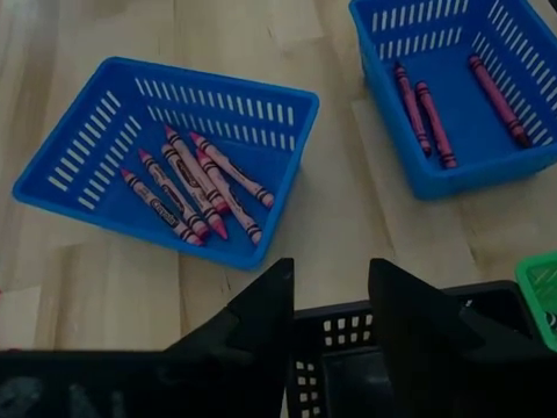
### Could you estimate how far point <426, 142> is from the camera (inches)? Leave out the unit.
10.0

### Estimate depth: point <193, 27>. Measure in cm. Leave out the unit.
35.3

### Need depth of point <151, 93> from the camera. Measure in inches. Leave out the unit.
10.7

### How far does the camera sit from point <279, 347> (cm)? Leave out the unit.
7.6

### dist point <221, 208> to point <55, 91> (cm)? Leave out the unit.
20.4

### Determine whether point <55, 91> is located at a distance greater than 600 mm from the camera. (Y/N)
N

